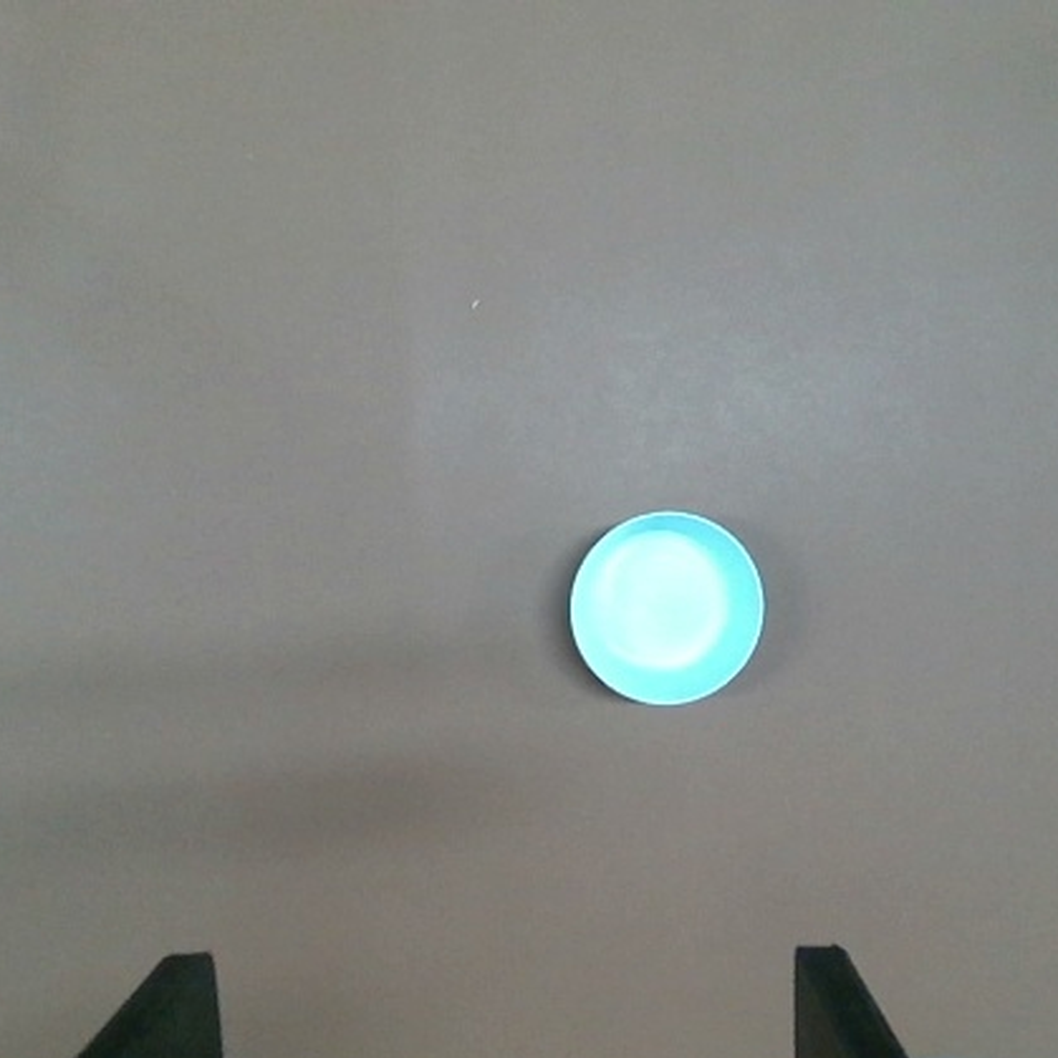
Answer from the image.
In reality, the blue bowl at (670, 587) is 12.3 centimeters wide.
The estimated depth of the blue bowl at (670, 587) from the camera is 64.4 centimeters.
